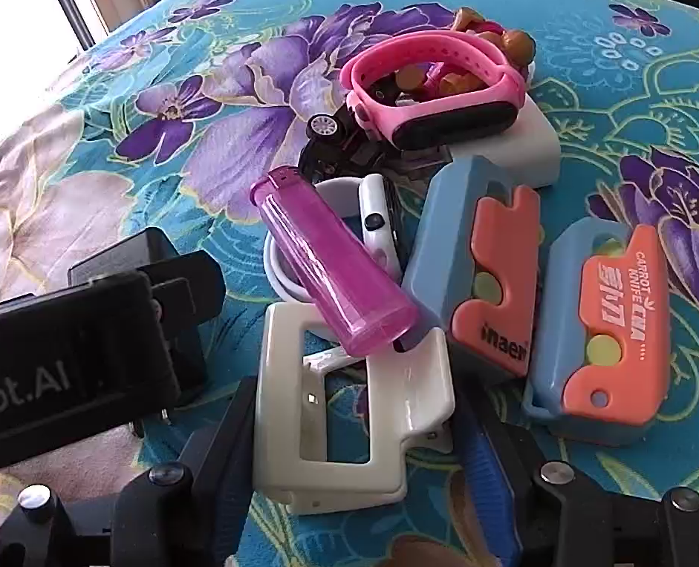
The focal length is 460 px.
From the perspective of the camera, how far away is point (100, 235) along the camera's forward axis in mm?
194

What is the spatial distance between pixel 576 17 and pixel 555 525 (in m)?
0.299

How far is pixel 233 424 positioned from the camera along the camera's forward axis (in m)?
0.092

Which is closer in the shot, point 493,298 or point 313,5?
point 493,298

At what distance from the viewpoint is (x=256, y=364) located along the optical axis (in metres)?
0.144

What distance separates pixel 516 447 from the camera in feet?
0.273

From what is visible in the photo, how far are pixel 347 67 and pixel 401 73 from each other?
2.3 cm

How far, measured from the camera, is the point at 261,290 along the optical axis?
0.525ft

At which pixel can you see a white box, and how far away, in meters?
(537, 147), 0.150 meters

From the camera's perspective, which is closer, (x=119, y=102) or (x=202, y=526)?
(x=202, y=526)

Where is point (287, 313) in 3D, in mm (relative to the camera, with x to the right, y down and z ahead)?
(-16, 8, 119)

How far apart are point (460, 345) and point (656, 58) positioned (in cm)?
23.4

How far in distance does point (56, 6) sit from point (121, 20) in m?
0.288

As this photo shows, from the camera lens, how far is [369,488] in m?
0.089

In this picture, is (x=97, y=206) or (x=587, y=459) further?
(x=97, y=206)

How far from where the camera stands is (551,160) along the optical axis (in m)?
0.153

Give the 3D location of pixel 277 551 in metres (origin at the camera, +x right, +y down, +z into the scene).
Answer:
(-0.020, 0.073, 0.108)

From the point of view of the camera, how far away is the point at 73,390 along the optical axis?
0.215 ft
